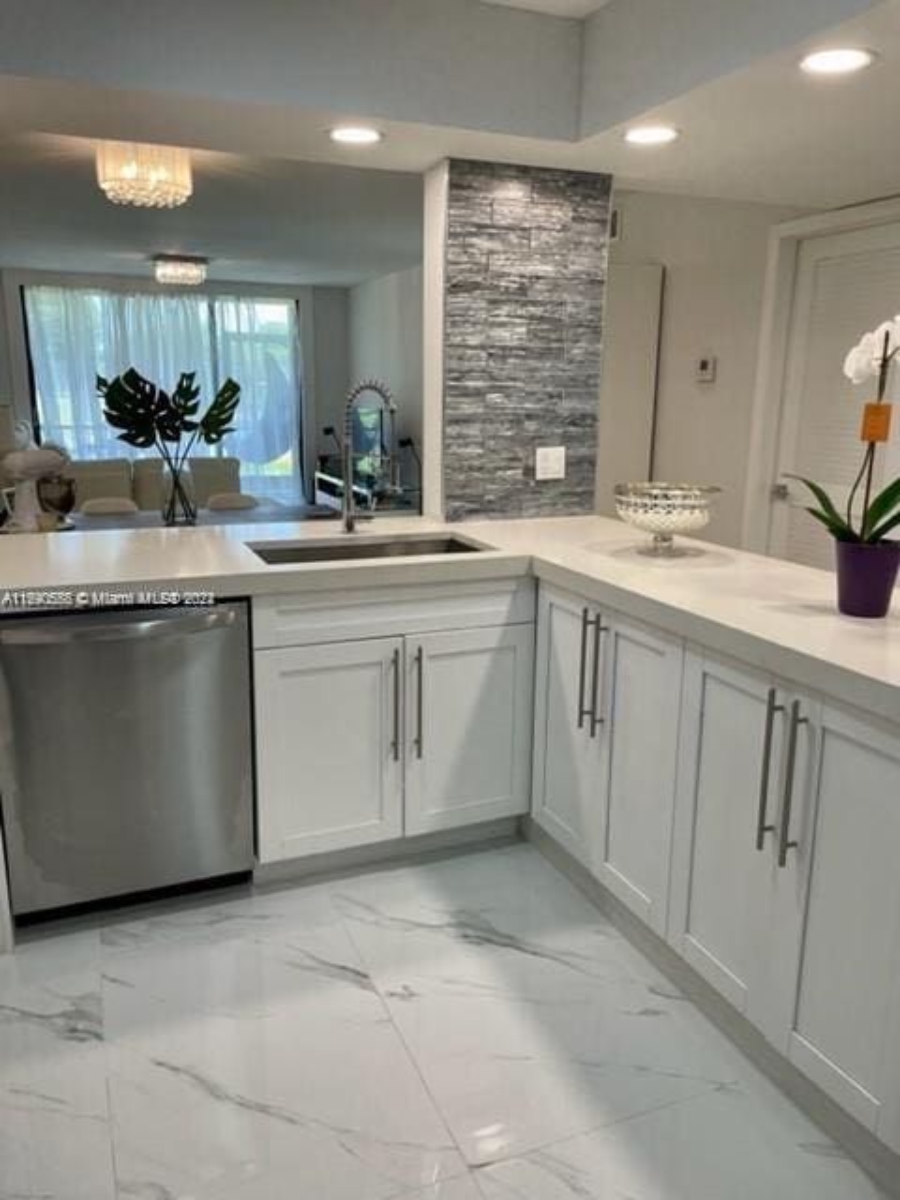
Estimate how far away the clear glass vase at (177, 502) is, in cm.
437.5
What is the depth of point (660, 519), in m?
2.268
